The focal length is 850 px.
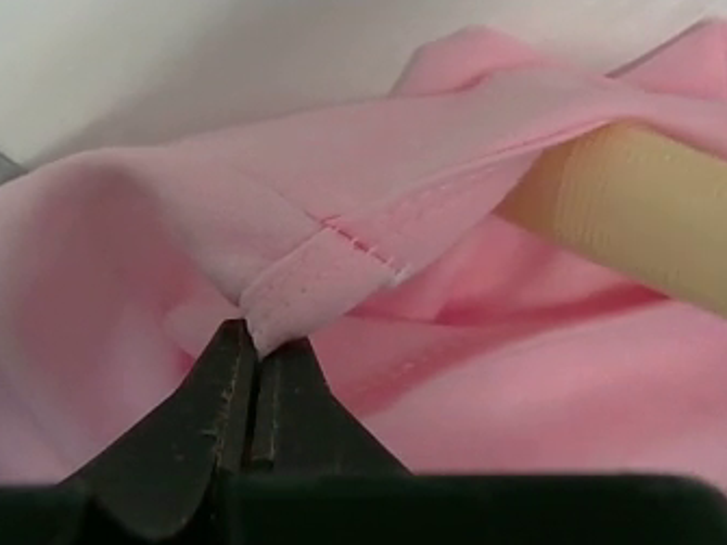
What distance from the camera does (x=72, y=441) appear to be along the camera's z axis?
0.220 meters

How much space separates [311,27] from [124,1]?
45 mm

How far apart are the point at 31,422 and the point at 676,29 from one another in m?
0.184

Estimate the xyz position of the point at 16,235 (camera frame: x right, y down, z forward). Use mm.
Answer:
(-82, -9, 195)

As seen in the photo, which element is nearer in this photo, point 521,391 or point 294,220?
point 294,220

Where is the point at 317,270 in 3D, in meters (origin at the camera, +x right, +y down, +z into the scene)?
(-0.008, 0.000, 0.148)

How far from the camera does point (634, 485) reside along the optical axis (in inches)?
1.41

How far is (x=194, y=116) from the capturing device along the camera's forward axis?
0.206 m

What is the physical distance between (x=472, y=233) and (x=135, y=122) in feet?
0.288

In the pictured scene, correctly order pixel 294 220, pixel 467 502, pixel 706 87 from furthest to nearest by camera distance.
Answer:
pixel 706 87 → pixel 294 220 → pixel 467 502

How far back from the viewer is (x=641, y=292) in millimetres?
192

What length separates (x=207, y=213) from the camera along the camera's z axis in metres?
0.166

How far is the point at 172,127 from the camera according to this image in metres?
0.208

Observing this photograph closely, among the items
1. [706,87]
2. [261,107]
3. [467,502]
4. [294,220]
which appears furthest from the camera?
[261,107]

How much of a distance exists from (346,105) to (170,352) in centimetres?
7.3

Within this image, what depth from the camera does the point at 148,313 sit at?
0.656 ft

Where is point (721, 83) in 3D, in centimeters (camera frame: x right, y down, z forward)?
(7.5, -4.0, 18.2)

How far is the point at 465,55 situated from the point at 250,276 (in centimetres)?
7.4

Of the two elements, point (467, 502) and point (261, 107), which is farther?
point (261, 107)

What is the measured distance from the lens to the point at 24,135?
0.213 meters

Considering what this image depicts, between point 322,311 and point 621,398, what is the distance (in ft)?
0.265

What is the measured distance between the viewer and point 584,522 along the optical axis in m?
0.034

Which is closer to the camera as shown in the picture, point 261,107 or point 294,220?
point 294,220
